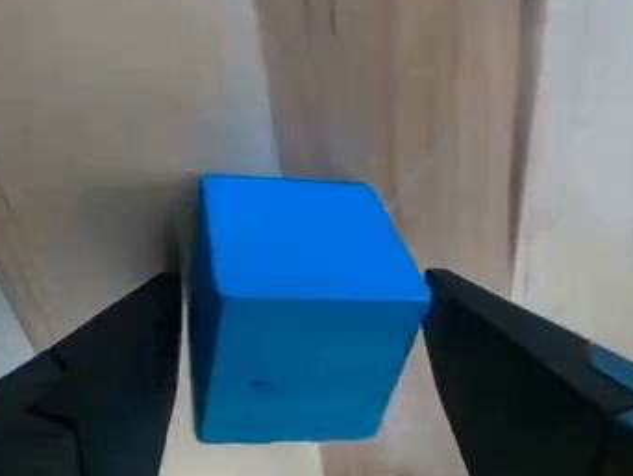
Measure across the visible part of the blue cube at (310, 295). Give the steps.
Physical size ≈ 4.1 cm
Edges: (310, 182), (310, 439)
Size in pixels = 439 - 182 = 257 px
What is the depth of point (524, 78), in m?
0.10
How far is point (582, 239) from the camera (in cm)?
12.1
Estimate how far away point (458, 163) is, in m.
0.11
